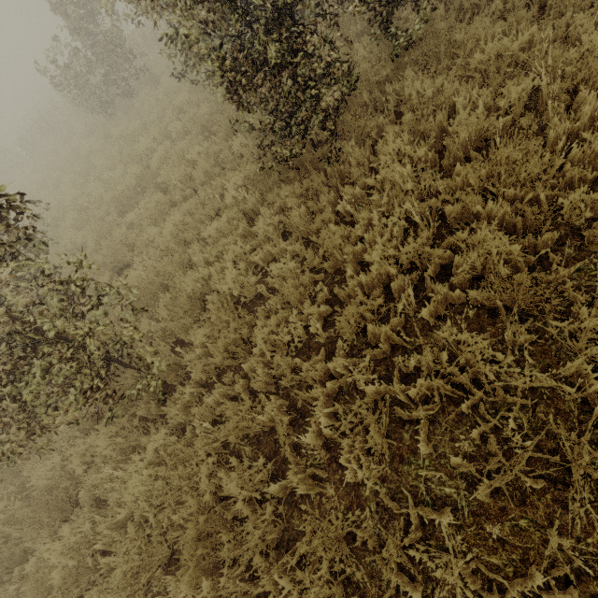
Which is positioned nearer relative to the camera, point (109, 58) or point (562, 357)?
point (562, 357)

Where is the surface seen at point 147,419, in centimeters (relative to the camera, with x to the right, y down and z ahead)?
(-234, 185, 462)

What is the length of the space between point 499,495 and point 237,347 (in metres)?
3.39

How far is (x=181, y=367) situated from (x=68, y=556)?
8.29 feet

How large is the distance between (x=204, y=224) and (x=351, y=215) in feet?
9.72

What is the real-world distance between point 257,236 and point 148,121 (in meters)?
9.43

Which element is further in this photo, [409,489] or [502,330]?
[502,330]

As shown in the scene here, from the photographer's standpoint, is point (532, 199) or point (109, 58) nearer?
point (532, 199)

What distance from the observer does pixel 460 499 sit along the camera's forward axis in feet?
8.45

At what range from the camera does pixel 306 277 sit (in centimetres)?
423

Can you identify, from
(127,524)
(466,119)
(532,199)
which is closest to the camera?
(532,199)

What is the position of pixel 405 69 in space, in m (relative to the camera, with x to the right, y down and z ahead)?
(1.81, -3.88, 5.05)

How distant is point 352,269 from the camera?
3963mm

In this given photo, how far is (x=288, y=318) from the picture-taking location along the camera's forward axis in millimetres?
4199

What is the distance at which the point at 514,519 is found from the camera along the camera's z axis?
237 centimetres

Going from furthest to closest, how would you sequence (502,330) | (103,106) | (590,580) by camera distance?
(103,106)
(502,330)
(590,580)

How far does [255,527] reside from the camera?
3006 millimetres

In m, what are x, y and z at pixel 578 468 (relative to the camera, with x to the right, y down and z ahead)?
(1.97, 1.19, 2.10)

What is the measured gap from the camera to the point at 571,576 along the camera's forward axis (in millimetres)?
1970

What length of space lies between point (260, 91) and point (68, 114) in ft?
79.4

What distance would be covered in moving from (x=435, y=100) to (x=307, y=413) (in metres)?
4.80

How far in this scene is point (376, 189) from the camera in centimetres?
449

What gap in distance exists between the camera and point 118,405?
12.9 feet
